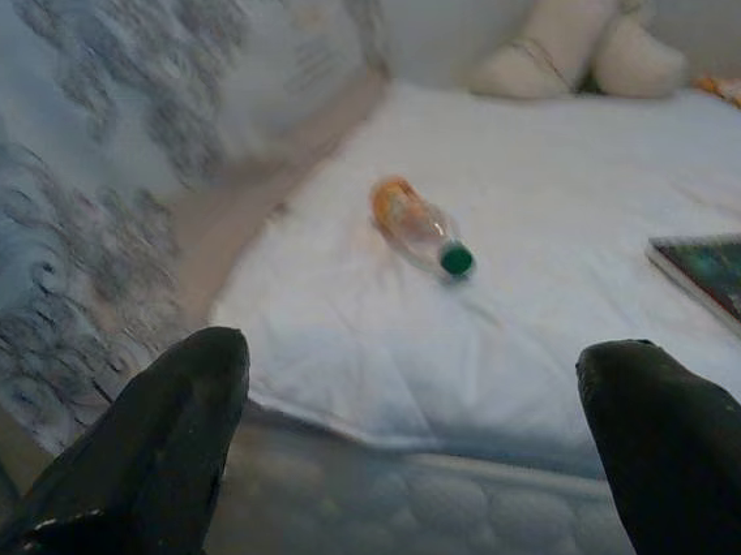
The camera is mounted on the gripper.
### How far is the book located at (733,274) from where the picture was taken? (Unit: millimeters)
Along the camera's viewing axis, the book located at (733,274) is 521 mm out.

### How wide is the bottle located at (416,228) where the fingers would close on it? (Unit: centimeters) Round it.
The bottle located at (416,228) is approximately 6 cm in width.

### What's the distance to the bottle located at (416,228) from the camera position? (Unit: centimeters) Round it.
From where the picture was taken, the bottle located at (416,228) is about 57 cm away.

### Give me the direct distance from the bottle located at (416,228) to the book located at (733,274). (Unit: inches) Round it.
Between the bottle located at (416,228) and the book located at (733,274), the distance is 13 in.

